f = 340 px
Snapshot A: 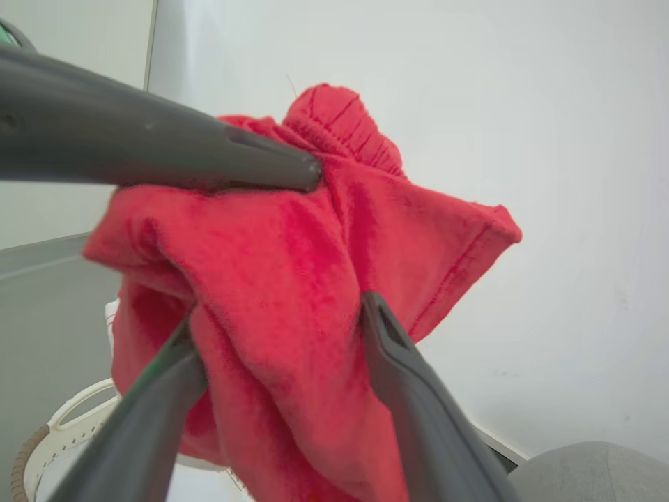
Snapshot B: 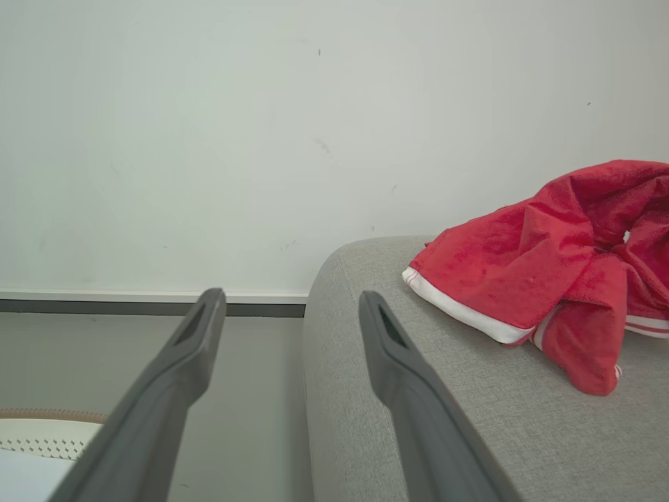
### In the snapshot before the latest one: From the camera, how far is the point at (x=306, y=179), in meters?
0.115 m

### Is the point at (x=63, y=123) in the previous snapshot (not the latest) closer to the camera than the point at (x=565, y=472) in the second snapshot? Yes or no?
yes

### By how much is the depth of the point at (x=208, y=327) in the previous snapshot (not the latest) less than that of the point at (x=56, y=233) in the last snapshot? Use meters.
0.617 m

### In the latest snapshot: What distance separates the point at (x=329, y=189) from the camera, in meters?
0.743 m

